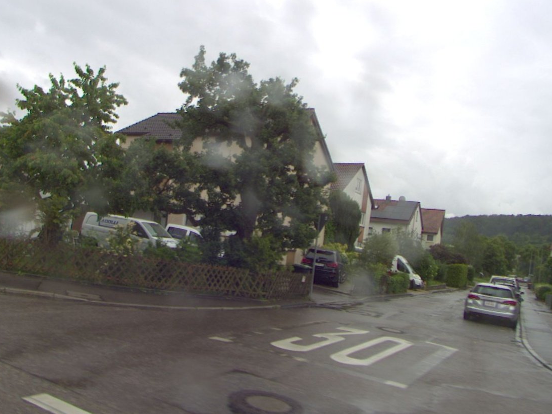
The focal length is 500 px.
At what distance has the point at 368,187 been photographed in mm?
49718

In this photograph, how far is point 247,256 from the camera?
1485 centimetres

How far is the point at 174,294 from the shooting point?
12816 mm

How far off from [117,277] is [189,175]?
335 cm

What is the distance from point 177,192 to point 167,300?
4.06 m

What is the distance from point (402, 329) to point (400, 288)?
65.3ft

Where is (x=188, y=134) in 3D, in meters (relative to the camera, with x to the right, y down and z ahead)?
(-3.03, -2.42, 17.08)

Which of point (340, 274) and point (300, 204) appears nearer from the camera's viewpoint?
point (300, 204)

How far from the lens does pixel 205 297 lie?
44.3 ft

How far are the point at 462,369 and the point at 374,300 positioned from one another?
15668mm

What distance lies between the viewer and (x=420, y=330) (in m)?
13.9

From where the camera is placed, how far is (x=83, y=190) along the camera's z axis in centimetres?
1423

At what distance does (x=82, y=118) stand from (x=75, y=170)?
16.8 feet

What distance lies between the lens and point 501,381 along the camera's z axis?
839cm

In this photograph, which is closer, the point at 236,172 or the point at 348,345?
the point at 348,345

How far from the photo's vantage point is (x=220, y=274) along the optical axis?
1448cm

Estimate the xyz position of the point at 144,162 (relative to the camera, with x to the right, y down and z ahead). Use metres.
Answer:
(-3.62, -1.19, 13.39)

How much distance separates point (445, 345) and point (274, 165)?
22.5ft

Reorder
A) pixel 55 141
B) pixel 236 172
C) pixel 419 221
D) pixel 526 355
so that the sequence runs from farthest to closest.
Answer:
pixel 419 221
pixel 55 141
pixel 236 172
pixel 526 355

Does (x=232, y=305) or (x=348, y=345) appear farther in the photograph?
(x=232, y=305)

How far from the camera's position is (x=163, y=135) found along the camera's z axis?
2876cm

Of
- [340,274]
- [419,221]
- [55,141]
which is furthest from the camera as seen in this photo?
[419,221]

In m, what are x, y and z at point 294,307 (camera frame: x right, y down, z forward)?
(0.54, 2.93, 15.07)
